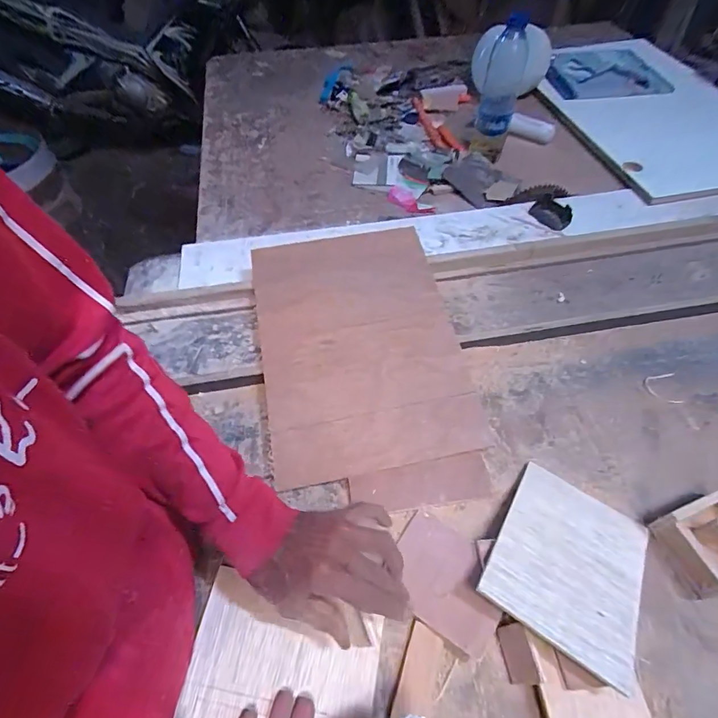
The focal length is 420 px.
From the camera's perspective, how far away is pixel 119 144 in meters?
1.874

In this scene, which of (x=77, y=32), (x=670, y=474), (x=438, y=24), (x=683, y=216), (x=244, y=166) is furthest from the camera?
(x=77, y=32)

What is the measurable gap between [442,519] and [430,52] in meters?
1.139

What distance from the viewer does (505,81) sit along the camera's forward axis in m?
0.869

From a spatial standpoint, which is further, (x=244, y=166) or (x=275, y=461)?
(x=244, y=166)

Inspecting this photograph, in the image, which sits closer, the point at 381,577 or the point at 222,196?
the point at 381,577

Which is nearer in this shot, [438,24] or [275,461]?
[275,461]

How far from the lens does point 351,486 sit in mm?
476

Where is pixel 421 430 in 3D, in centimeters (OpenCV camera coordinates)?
(7.4, 8.4, 49.9)

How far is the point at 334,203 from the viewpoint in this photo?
30.89 inches

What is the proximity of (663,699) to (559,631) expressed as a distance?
110 millimetres

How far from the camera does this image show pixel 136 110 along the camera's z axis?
185.4 centimetres

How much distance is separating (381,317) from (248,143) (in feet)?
1.918

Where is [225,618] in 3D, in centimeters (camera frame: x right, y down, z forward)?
(-12.8, 24.7, 40.5)

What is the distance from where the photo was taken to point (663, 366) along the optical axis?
559 mm

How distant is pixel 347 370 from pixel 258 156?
588mm

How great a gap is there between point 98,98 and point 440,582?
7.528 ft

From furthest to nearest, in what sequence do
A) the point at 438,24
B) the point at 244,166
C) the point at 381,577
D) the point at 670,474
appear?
the point at 438,24, the point at 244,166, the point at 670,474, the point at 381,577

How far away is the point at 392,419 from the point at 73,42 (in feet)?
7.231

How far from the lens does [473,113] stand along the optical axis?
93.7cm

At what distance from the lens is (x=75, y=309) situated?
29.5 centimetres

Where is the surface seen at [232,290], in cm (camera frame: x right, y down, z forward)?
(-18.2, -9.8, 60.9)

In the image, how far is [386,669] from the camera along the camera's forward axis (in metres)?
0.379
